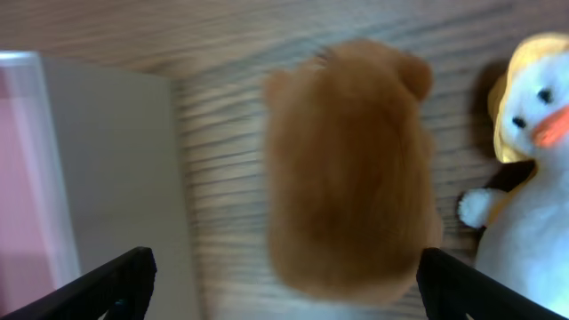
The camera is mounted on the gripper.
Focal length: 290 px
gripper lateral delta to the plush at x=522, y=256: Right by 9 cm.
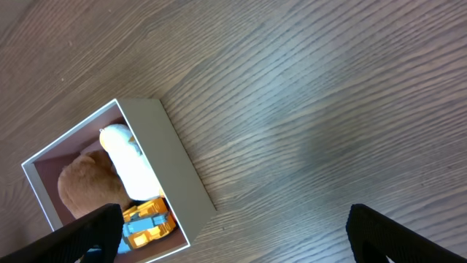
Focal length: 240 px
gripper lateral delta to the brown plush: Left by 20 cm.
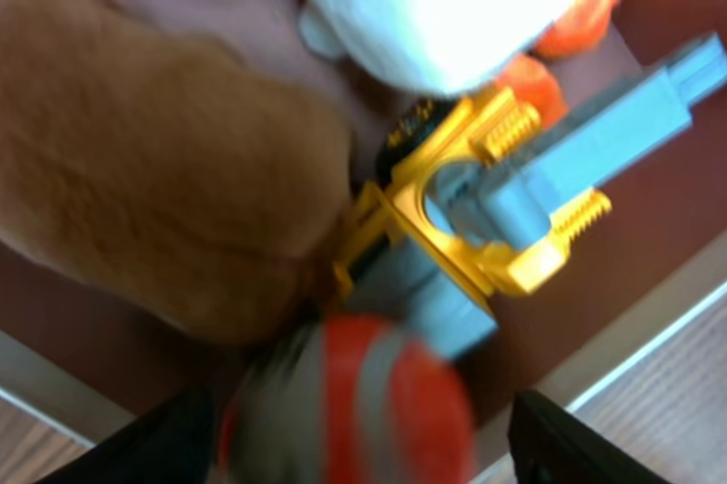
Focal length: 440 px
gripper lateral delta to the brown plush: Left by 5 cm.
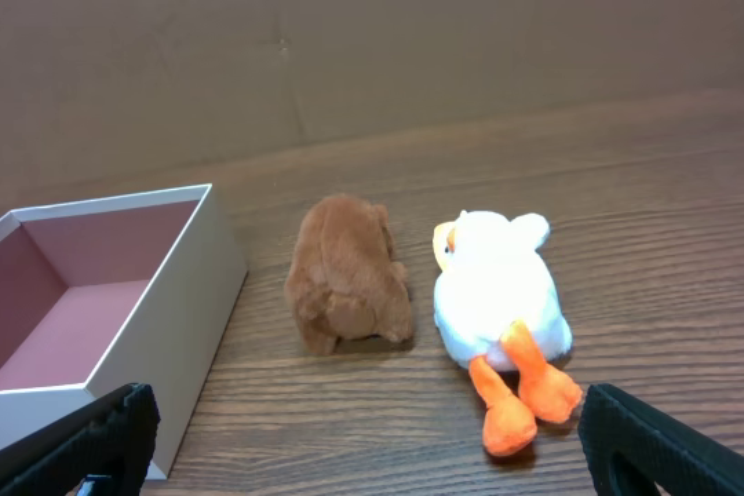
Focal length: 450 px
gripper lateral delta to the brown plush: Left by 1 cm.
